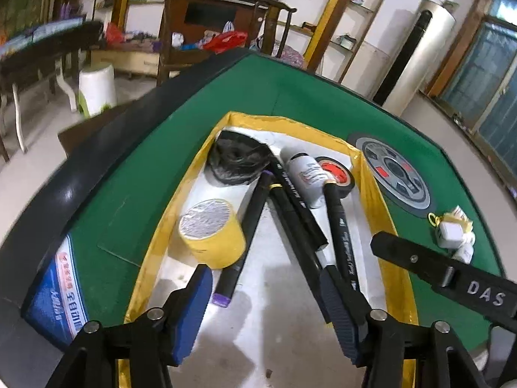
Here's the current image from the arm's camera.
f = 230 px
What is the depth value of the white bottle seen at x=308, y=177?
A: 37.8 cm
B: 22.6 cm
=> B: 22.6 cm
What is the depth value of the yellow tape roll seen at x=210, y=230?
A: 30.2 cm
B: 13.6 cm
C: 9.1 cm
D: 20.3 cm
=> B: 13.6 cm
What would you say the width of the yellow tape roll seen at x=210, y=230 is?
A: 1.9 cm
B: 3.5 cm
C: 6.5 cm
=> B: 3.5 cm
